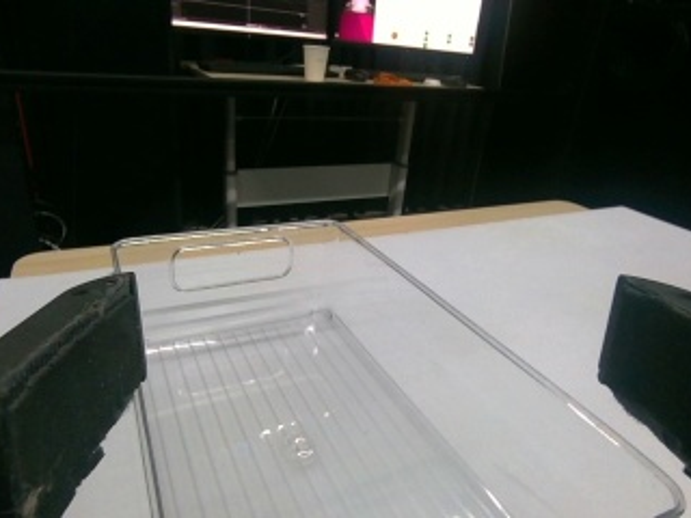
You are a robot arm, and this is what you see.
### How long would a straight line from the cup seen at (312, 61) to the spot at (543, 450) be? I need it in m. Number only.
1.28

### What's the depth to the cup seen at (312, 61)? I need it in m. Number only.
1.34

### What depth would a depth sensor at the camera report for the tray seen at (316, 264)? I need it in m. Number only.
0.39

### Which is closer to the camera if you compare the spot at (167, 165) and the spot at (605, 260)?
spot at (605, 260)

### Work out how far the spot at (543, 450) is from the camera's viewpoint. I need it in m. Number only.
0.27

